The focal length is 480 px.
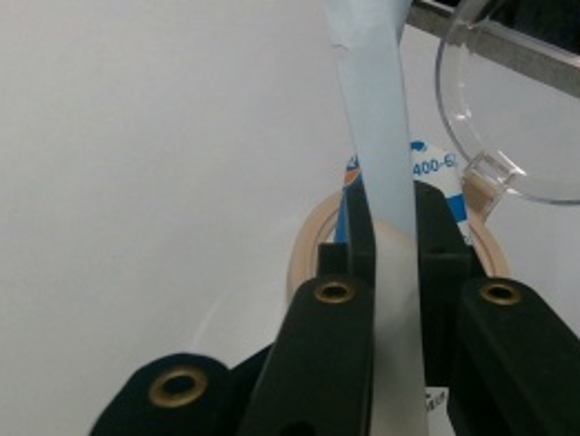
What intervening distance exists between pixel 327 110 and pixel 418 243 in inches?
9.89

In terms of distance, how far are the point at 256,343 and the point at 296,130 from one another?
142 mm

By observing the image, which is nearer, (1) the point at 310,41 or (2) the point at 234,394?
(2) the point at 234,394

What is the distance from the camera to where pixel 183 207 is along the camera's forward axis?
28.1cm

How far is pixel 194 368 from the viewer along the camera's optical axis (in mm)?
67

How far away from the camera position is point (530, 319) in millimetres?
67

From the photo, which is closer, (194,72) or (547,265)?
(547,265)

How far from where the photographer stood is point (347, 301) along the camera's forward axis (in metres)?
0.08

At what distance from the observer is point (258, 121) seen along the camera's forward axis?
318mm

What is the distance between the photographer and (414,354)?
0.268 feet

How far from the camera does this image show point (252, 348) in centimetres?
24.3

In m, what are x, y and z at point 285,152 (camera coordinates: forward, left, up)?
(0.306, 0.002, 0.041)

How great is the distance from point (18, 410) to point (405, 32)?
0.35 m

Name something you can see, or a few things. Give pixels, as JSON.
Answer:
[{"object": "clear round lid", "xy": [574, 87]}, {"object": "beige ring", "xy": [303, 256]}]

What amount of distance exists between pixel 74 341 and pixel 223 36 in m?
0.23

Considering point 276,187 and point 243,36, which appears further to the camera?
point 243,36

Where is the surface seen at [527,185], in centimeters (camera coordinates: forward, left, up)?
(16.3, -8.5, 1.2)

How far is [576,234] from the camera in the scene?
0.29 meters
